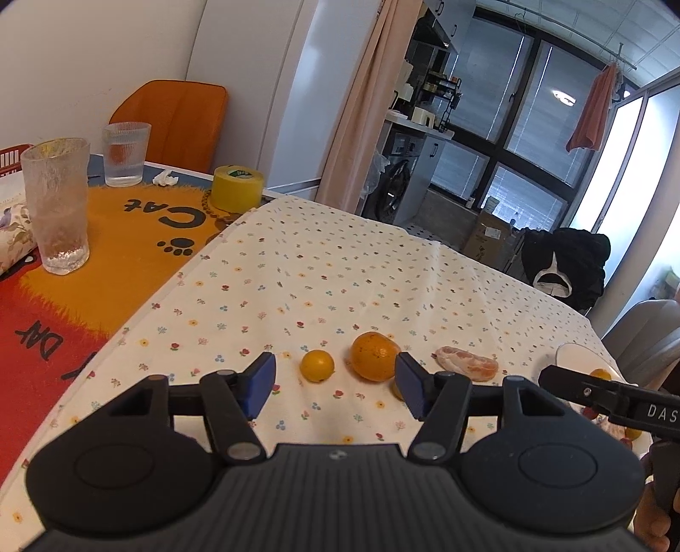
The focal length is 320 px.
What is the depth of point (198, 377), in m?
0.208
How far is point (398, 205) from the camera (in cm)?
217.2
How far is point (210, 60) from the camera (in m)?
0.847
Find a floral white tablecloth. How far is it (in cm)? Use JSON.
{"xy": [323, 272], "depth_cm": 37.3}
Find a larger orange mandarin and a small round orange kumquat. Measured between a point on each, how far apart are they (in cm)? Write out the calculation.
Larger orange mandarin: pixel (375, 356), depth ~ 24.3 cm
Small round orange kumquat: pixel (317, 365), depth ~ 23.4 cm
Difference in the image plane ~ 4.5 cm
Depth difference = 24.3 - 23.4 = 0.9 cm
Distance = sqrt(difference in the image plane**2 + depth difference**2) = sqrt(4.5**2 + 0.9**2) = 4.6 cm
